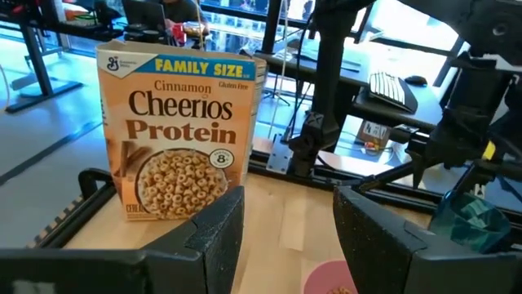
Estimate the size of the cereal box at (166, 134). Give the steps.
Real size ≈ 21.9 cm
Edge pixels: (104, 129), (250, 141)
Apparent size = sqrt((250 - 104)^2 + (141 - 129)^2) = 146 px
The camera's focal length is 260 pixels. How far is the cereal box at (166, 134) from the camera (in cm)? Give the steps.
Distance = focal length * real size / apparent size = 260 * 21.9 / 146 = 39.0 cm
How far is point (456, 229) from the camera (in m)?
0.413
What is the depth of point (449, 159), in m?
0.375
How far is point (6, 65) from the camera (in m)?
2.660
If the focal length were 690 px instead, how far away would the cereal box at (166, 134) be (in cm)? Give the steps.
Distance = focal length * real size / apparent size = 690 * 21.9 / 146 = 103.5 cm
